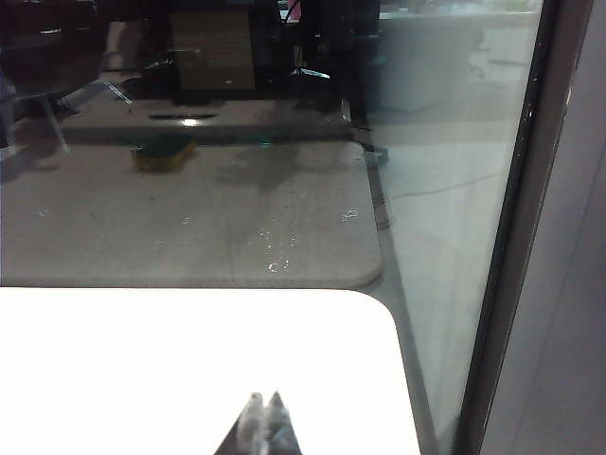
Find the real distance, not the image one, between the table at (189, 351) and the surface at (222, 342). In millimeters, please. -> 27 mm
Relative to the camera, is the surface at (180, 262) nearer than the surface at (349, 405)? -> nope
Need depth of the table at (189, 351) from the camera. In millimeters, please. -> 365 mm
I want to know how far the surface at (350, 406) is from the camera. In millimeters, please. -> 311 mm
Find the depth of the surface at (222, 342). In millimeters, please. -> 373 mm
